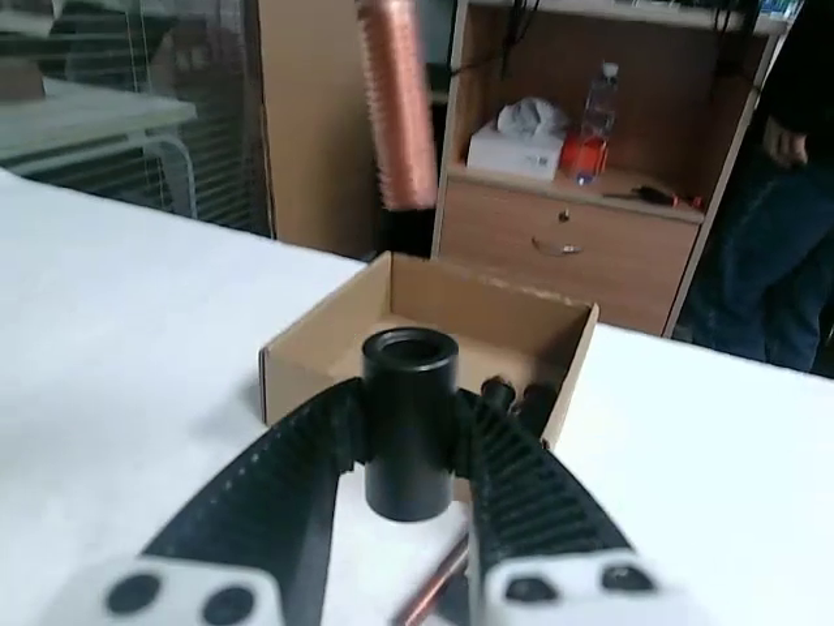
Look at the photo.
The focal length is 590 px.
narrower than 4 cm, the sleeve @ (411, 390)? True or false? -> true
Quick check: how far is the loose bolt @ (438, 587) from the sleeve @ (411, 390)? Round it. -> roughly 15 cm
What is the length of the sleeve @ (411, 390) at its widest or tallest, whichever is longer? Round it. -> roughly 4 cm
